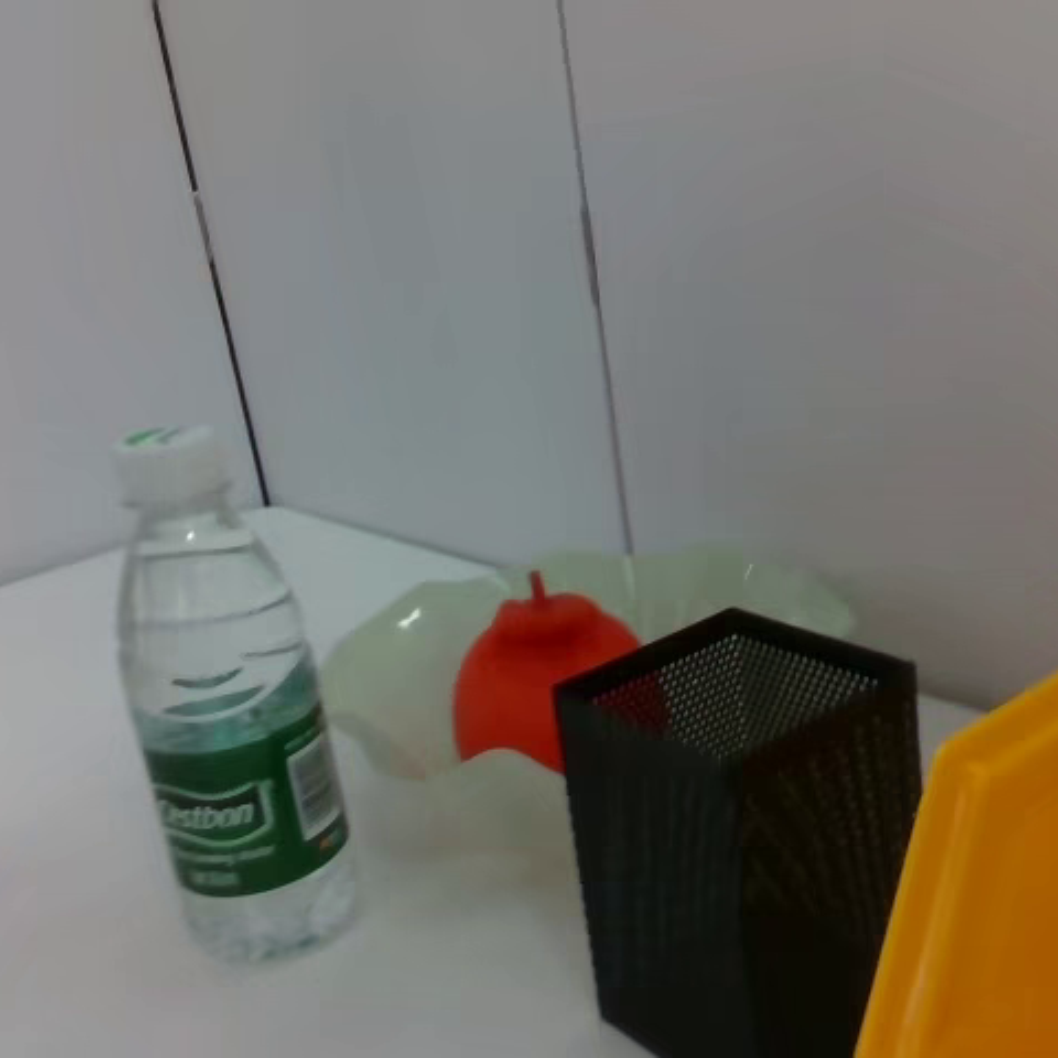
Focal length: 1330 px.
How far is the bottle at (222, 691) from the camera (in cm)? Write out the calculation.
Physical span ≈ 17.9 cm
Edges: (153, 430), (292, 950)
Apparent span = √((292 − 153)² + (950 − 430)²) = 538 px
Distance = focal length × physical span ÷ apparent span = 1330 × 17.9 ÷ 538 = 44.3 cm
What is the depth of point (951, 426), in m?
0.538
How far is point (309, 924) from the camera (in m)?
0.454
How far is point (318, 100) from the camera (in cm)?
79.2
